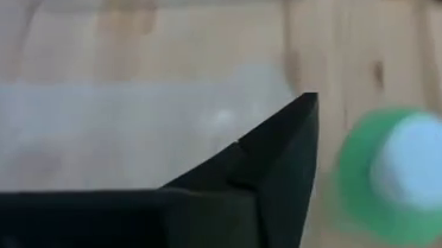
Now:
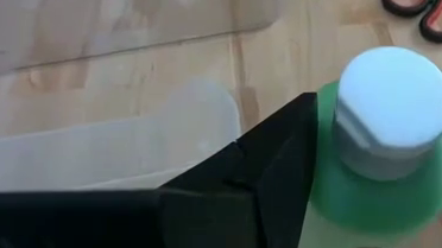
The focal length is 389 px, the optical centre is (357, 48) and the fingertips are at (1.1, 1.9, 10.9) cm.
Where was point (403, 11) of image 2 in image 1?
out of view
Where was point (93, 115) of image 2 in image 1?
[161, 63]
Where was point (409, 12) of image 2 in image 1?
out of view
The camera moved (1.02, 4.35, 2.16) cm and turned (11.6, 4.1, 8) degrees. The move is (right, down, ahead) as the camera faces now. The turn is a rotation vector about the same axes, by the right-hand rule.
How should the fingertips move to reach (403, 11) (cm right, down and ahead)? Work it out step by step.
Same point in image 1: out of view, so can't triangulate
Estimated depth ≈ 32.1 cm
Right of the camera = (x - centre x) × depth / focal length = (403 - 357) × 32.1 / 389 = 3.8 cm
Down from the camera = (y - centre y) × depth / focal length = (11 - 48) × 32.1 / 389 = -3.1 cm
From the fingertips = (right, down, depth) - fingertips = (3.8, -3.1, 32.1) - (1.1, 1.9, 10.9) = (2.7, -5.0, 21.2) cm
Would closing now pinch that exact spot? no
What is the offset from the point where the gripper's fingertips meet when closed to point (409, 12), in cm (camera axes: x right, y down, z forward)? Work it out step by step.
Same point in image 1: out of view, so can't triangulate
Estimated depth ≈ 32.2 cm
Right of the camera = (x - centre x) × depth / focal length = (409 - 357) × 32.2 / 389 = 4.3 cm
Down from the camera = (y - centre y) × depth / focal length = (12 - 48) × 32.2 / 389 = -3.0 cm
From the fingertips = (right, down, depth) - fingertips = (4.3, -3.0, 32.2) - (1.1, 1.9, 10.9) = (3.2, -4.9, 21.3) cm
Would closing now pinch that exact spot? no
